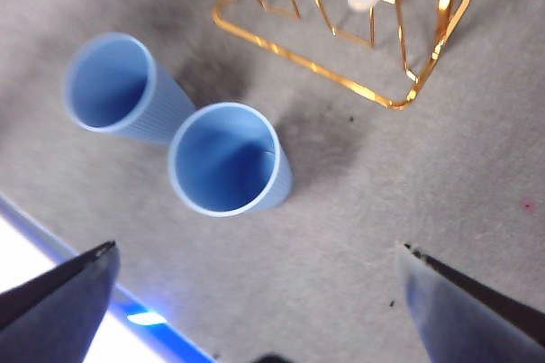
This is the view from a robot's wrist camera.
finger-to-cup at column 122, row 94 gap (centimetres): 30.8
